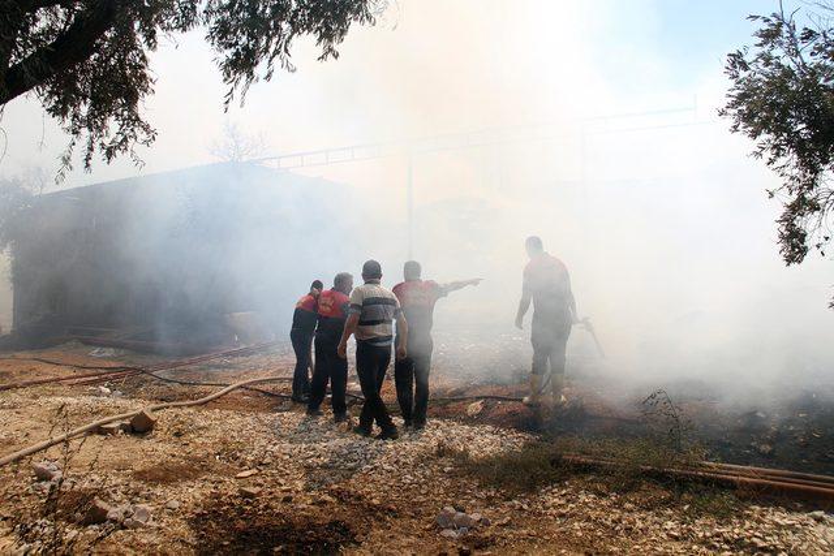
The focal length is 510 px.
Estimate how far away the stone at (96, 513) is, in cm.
338.8
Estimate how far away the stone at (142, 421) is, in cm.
551.2
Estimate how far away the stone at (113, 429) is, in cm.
540.2
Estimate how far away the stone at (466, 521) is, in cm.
354.3
